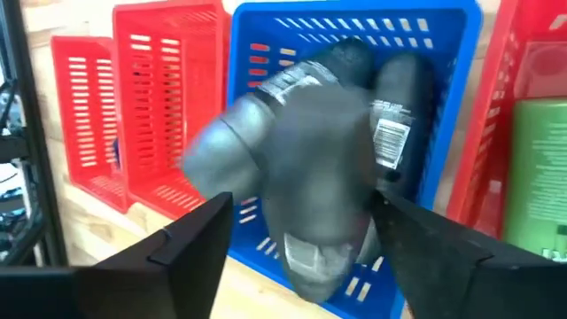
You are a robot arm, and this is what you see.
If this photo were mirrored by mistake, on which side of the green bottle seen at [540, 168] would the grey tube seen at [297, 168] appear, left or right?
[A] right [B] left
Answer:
[A]
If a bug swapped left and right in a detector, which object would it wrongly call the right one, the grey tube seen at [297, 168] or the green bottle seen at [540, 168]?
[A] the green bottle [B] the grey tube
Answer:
[B]
